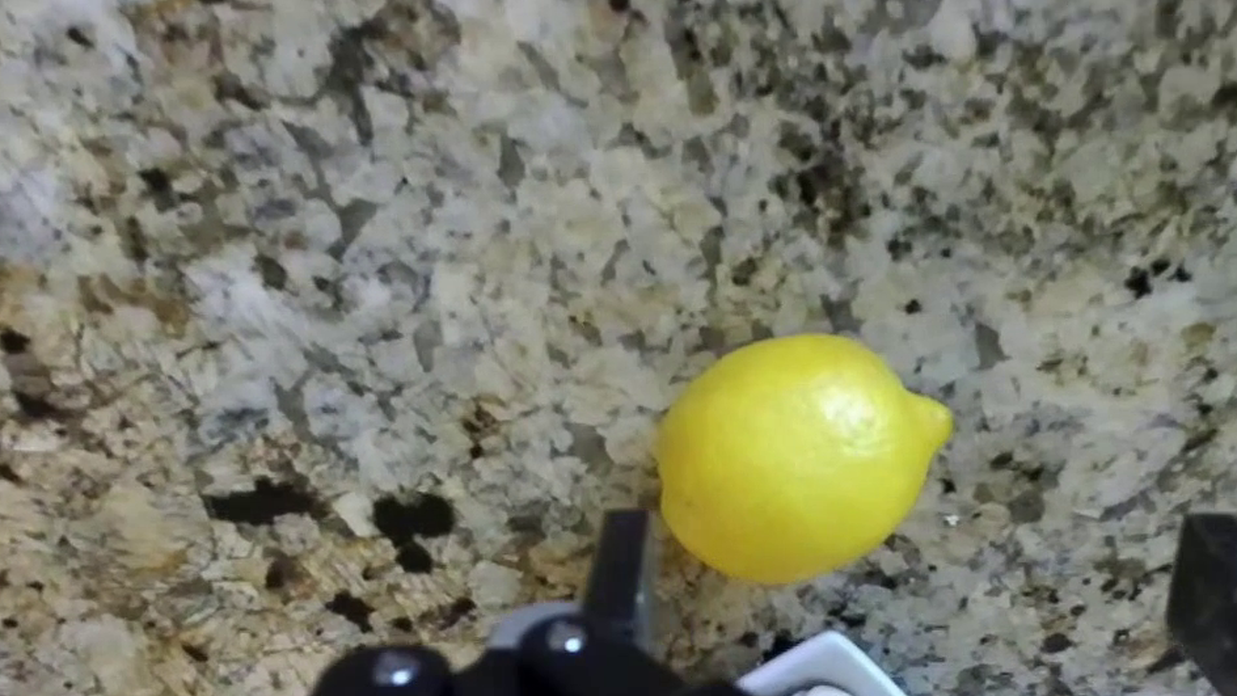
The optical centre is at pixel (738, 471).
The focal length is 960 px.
What are the camera-frame x, y, z coordinates of the lemon, in millimeters? The axes are x right, y down, z forward. Answer: 13, -7, 207
Determine the vector, in millimeters, from the camera's origin to the speckled granite, with components along x right, y down, z forward. Answer: -96, -53, 232
